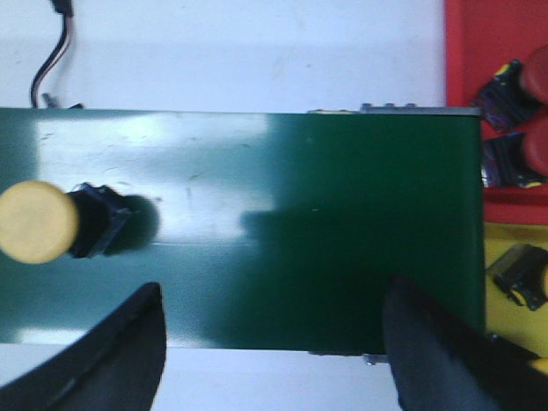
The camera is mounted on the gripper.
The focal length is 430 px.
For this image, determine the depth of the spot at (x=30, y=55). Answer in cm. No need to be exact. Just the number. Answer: 34
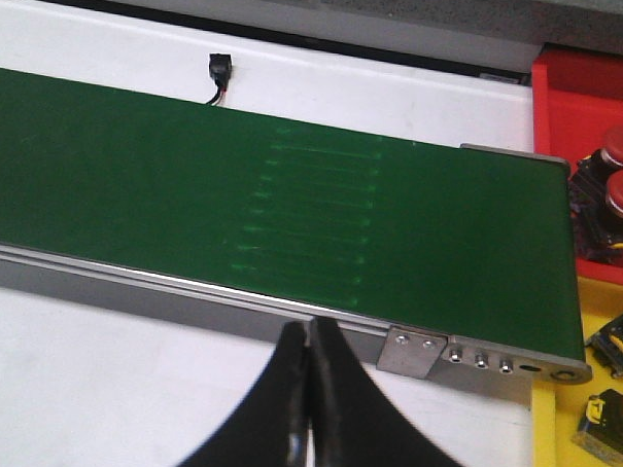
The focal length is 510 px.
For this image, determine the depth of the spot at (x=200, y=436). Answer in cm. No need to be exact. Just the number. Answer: 32
